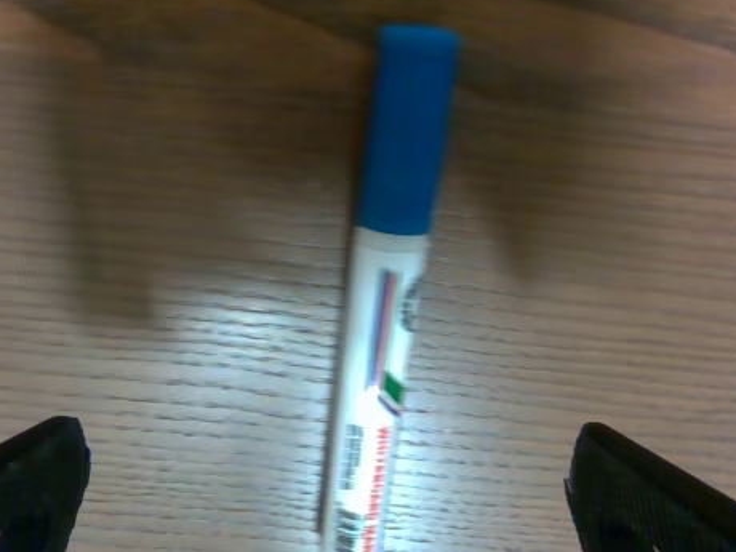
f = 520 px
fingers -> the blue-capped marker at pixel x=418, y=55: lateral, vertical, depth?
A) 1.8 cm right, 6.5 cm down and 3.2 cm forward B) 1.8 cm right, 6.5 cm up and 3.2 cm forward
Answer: B) 1.8 cm right, 6.5 cm up and 3.2 cm forward
